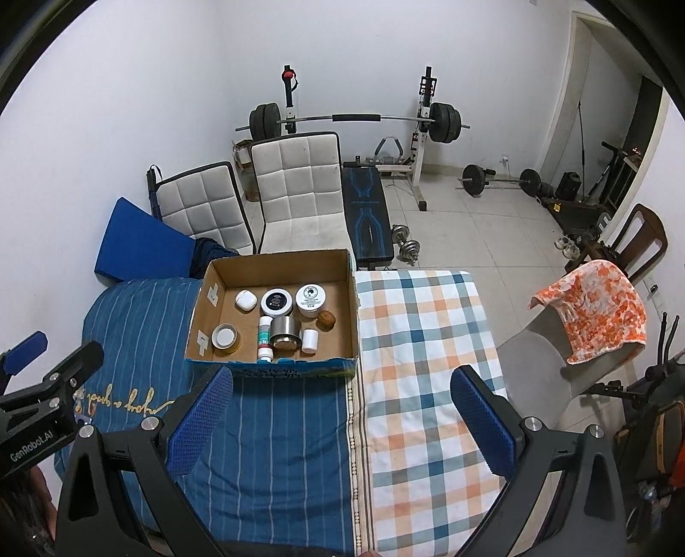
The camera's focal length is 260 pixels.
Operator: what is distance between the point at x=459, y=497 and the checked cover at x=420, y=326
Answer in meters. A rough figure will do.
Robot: 0.4 m.
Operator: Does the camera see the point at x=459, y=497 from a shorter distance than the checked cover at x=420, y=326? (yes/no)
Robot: Yes.
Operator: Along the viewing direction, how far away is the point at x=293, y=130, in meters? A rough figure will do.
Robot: 1.6 m.
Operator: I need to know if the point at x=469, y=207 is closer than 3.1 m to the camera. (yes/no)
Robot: Yes.
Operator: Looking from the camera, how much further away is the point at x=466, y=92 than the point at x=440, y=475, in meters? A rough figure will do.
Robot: 1.1 m.
